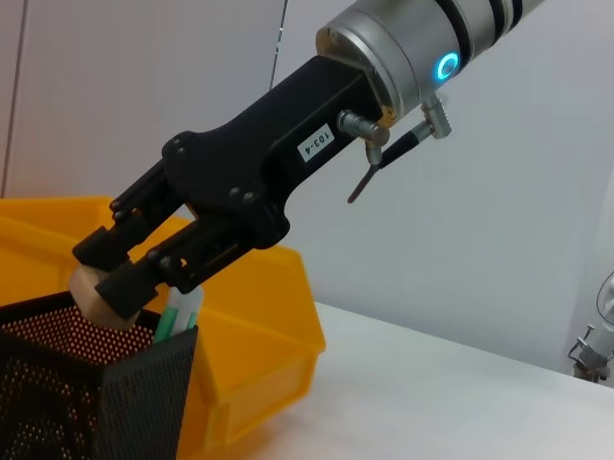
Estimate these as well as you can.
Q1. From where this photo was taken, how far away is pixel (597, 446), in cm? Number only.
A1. 57.0

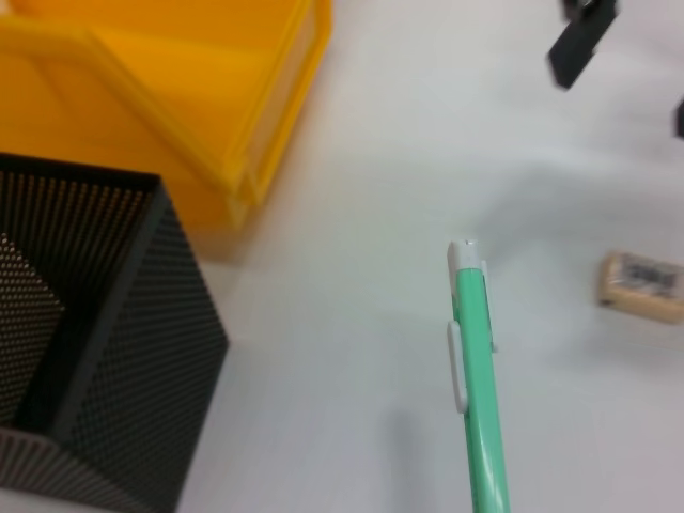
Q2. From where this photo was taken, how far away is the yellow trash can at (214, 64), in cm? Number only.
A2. 34.8

